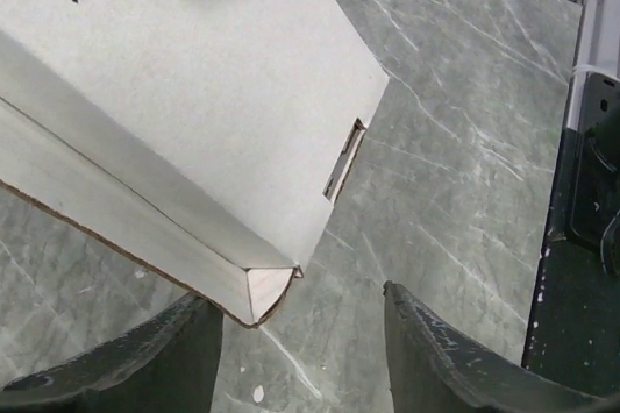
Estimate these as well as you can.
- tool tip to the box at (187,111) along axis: 1.3 cm
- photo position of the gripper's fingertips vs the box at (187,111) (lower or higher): lower
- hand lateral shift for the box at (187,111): left: 2.6 cm
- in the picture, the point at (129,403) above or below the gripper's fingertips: below
